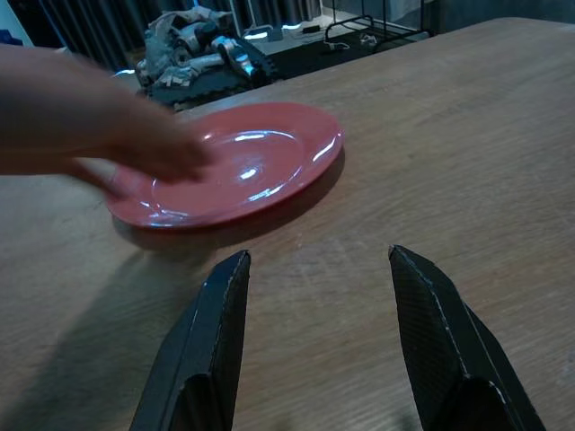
> What depth would a depth sensor at the camera report for the point at 207,62?
a. 220.3 centimeters b. 75.5 centimeters c. 107.9 centimeters d. 154.2 centimeters
d
> So how far away from us is the red plate at 261,175 in this picture?
a. 32.1 centimeters b. 54.9 centimeters
a
> depth from camera for the point at 57,196
a. 37.1 centimeters b. 54.3 centimeters c. 79.6 centimeters d. 25.3 centimeters
a
> the depth at the point at 240,108?
a. 69.1 centimeters b. 41.6 centimeters
b
> Estimate, in the real 3D scene, the distance from the red plate at 261,175 to the point at 356,274.
a. 54.9 centimeters b. 14.5 centimeters c. 28.2 centimeters d. 106.9 centimeters
b
> Find the real distance, not the image one, between the point at 442,338 and the point at 57,196.
a. 126.0 centimeters b. 40.1 centimeters c. 71.1 centimeters
b
